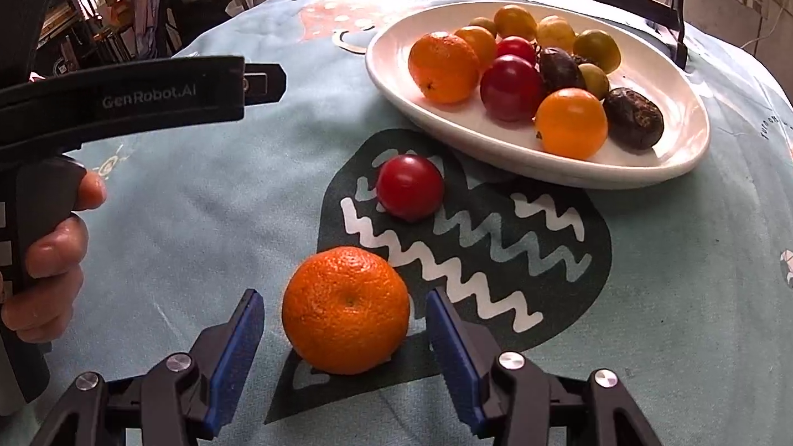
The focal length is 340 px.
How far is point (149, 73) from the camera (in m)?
0.077
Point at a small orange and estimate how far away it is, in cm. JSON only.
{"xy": [346, 301], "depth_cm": 10.5}
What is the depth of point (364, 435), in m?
0.100
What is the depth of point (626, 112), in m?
0.139
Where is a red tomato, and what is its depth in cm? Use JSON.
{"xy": [509, 46], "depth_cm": 20.2}
